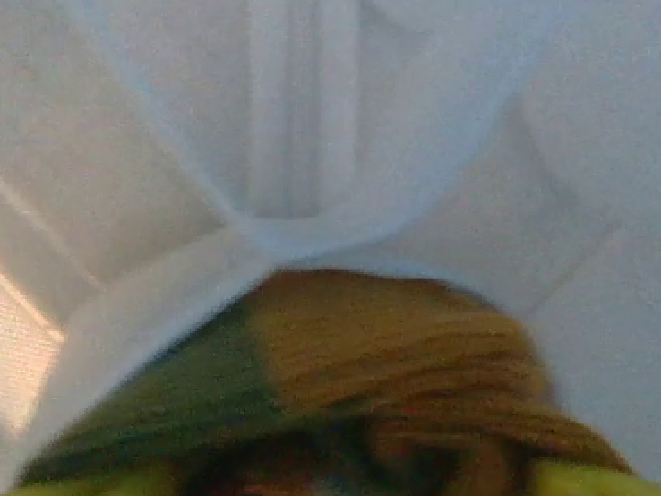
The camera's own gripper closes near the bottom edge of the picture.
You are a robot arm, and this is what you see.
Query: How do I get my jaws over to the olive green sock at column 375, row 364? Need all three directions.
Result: right: 0.1 inches, then up: 0.7 inches, then forward: 0.2 inches
